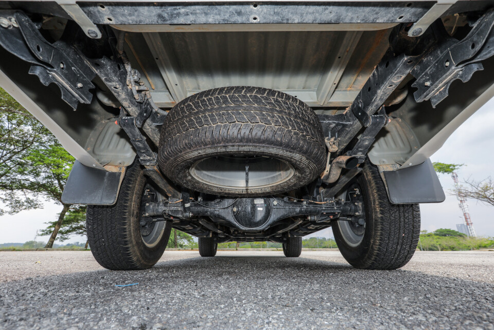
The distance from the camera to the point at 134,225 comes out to 1.8 m.
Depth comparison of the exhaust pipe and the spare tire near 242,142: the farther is the exhaust pipe.
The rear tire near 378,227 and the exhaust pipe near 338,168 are 0.5 m apart.
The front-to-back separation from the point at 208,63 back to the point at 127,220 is 0.4 m.
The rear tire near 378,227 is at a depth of 1.8 m.
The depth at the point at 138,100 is 1.4 m.
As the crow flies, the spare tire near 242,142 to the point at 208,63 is 0.5 m.
